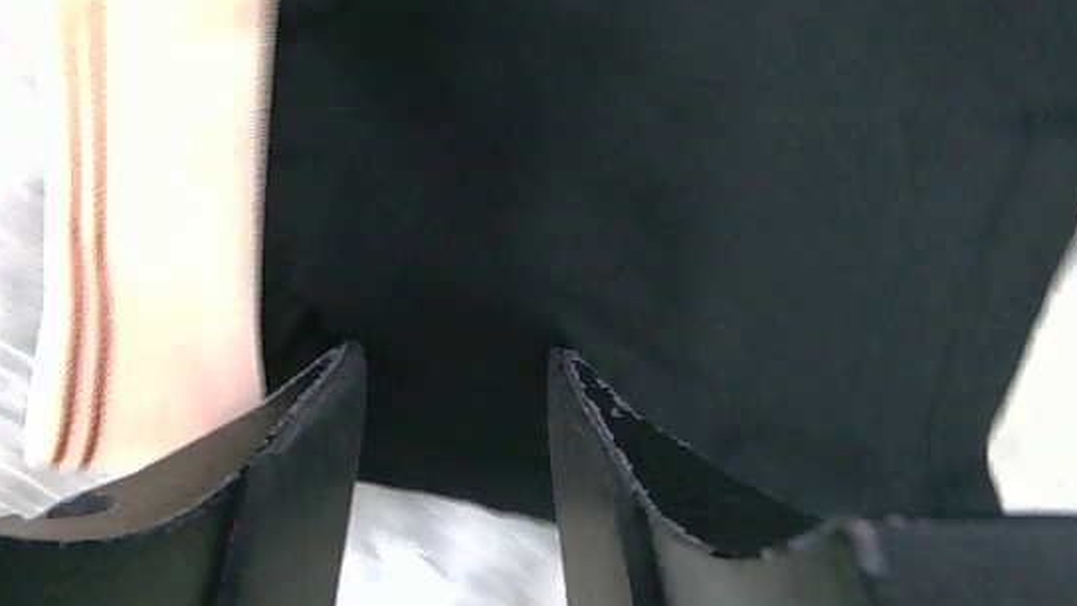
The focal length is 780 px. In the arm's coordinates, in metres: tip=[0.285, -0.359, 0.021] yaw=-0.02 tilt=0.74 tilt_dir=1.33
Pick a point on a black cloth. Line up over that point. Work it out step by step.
Black cloth: pixel (713, 92)
Going straight down, the gripper lands at: (449, 354)
Gap right in the image: about 0.053 m
Gap up in the image: about 0.052 m
Image right, in the arm's axes = (cos(yaw), sin(yaw)) = (cos(-0.02), sin(-0.02)) = (1.000, -0.020)
Image up, in the arm's axes = (-sin(yaw), cos(yaw)) = (0.020, 1.000)
Move = gap right * image right + gap up * image up = 0.053 * (1.000, -0.020) + 0.052 * (0.020, 1.000) = (0.054, 0.051) m
Target = tip + move = (0.285, -0.359) + (0.054, 0.051) = (0.339, -0.308) m
Length of the move = sqrt(0.054^2 + 0.051^2) = 0.074 m
Lined up before the move (within 0.02 m)? 0.074 >= 0.02, so no
